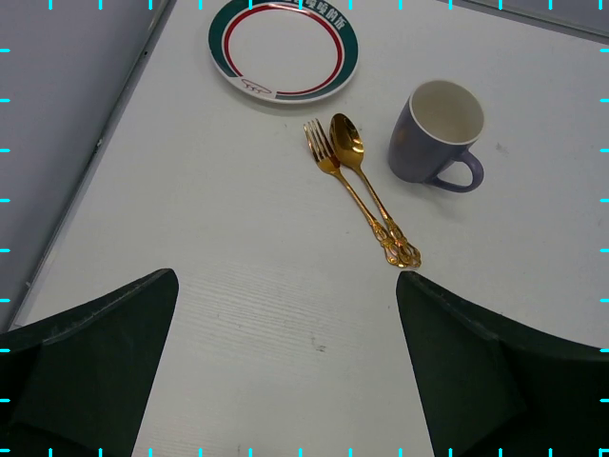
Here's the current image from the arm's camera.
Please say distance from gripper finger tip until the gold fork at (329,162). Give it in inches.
12.4
